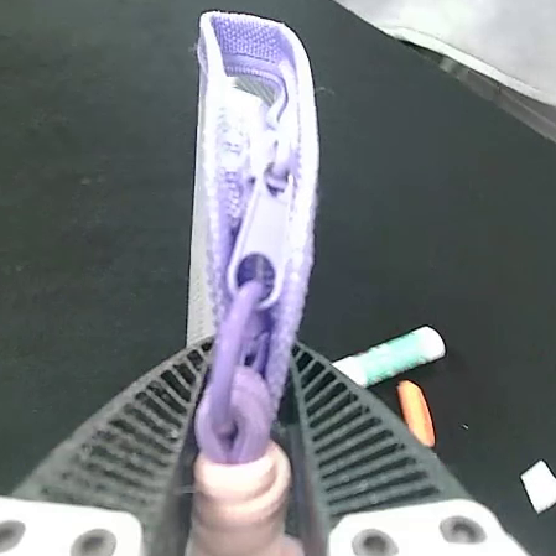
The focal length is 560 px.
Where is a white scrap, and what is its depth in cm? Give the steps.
Location: (539, 486)
Edges: (527, 496), (555, 476)
Apparent size = sqrt((555 - 527)^2 + (496 - 476)^2) = 34 px
Actual size ≈ 2.3 cm
Depth = focal length * actual size / apparent size = 560 * 2.3 / 34 = 37.9 cm
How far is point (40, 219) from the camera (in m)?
0.377
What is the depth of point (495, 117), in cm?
48.5
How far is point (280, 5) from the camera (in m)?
0.498
